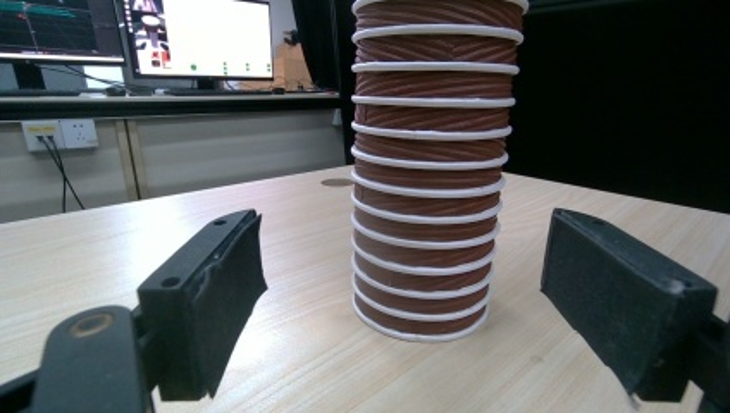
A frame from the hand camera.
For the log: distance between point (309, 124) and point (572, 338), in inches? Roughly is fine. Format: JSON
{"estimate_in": 63}
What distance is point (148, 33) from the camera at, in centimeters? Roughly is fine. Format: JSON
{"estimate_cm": 150}
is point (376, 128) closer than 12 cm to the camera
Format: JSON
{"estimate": false}
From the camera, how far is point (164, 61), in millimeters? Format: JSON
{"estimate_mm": 1549}
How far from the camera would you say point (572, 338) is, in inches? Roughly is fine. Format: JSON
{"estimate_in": 8}
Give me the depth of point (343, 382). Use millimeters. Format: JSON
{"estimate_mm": 179}
